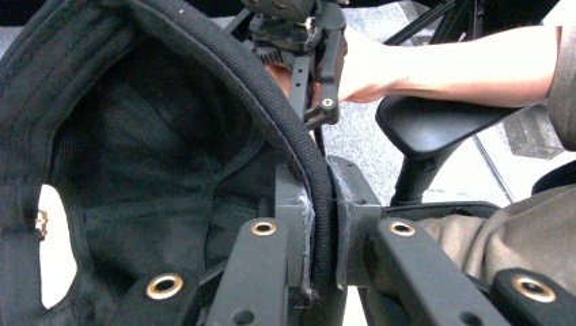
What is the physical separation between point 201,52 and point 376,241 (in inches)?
2.74

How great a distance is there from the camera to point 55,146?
15.0 cm

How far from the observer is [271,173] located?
0.17 meters

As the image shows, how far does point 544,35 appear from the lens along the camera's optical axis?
11.89 inches

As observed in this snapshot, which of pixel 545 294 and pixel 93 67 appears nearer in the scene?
pixel 545 294

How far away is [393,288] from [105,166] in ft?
0.55

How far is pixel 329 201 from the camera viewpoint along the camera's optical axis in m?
0.09

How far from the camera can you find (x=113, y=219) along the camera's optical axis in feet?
0.57

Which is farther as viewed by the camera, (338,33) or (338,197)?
(338,33)

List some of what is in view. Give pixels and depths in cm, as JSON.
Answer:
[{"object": "chair armrest", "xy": [435, 128], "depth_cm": 33.0}]

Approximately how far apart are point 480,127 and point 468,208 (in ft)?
0.62

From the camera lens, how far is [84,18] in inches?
4.01

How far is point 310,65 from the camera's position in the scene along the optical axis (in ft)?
0.62

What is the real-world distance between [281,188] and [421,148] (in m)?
0.28

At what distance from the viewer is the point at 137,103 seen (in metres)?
0.16

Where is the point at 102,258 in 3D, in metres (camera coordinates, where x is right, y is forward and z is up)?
(-0.110, 0.173, -0.057)

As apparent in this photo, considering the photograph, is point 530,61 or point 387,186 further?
point 387,186

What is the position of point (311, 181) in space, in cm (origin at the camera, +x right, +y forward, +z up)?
(0.7, 8.4, -0.5)
